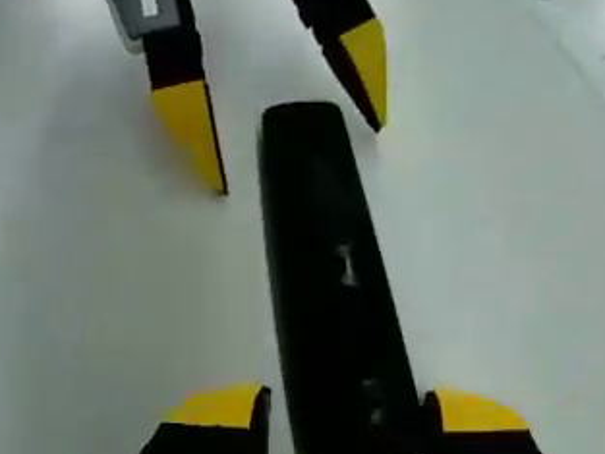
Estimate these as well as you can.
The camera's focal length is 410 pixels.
Quick one: point (513,273) or point (348,109), which is farther out from the camera?
Answer: point (348,109)
Check which of point (410,130) and the remote @ (337,284) is farther from the camera.
Answer: point (410,130)
Find the distance between point (499,259) and the camera. In inches, please. Just the number.
Answer: 5.9
Tell me the distance from the viewpoint to point (41,170). In inches, please. Just the number.
Answer: 7.1
